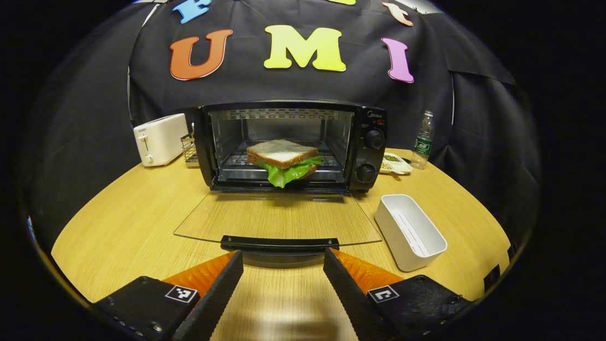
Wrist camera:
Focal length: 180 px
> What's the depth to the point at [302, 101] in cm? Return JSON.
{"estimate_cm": 24.5}
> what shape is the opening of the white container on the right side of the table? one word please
rectangular
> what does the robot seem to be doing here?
handling a sandwich at a toaster oven
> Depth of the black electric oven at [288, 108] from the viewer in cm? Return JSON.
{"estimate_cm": 24.1}
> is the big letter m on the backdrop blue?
no, it's yellow
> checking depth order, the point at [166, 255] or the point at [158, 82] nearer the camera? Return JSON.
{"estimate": "point at [166, 255]"}
